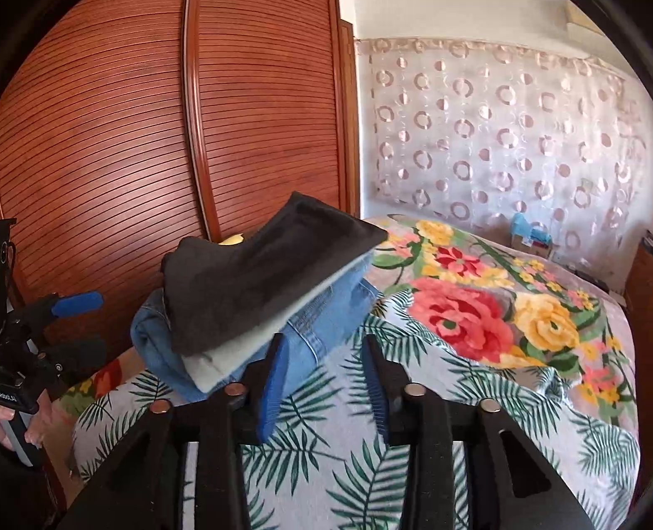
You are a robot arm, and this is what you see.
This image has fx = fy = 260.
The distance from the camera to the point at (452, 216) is 183 centimeters.
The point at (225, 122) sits 75 centimeters from the camera.
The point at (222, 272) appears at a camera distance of 29 centimeters.
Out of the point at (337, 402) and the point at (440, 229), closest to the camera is the point at (337, 402).
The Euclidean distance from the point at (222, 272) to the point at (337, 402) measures 20 centimeters.
